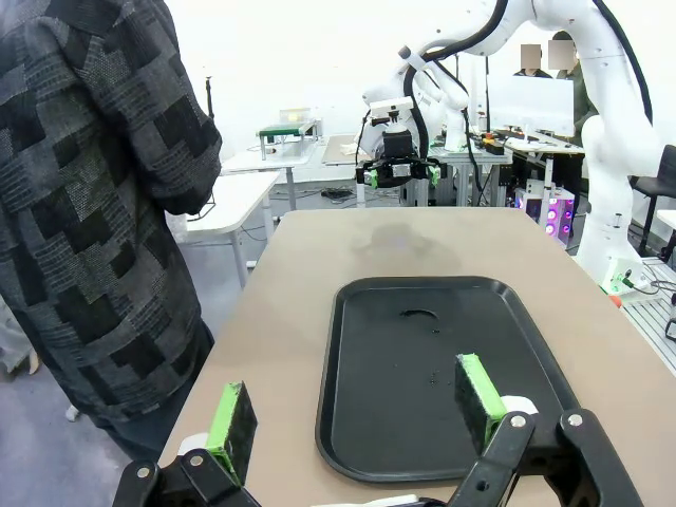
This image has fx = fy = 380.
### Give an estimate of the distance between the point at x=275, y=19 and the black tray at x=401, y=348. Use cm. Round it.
342 centimeters

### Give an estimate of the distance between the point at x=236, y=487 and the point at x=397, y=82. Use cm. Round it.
72 centimeters

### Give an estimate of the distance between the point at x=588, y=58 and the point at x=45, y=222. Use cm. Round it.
89 centimeters

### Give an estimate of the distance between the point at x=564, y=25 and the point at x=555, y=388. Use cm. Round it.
65 centimeters

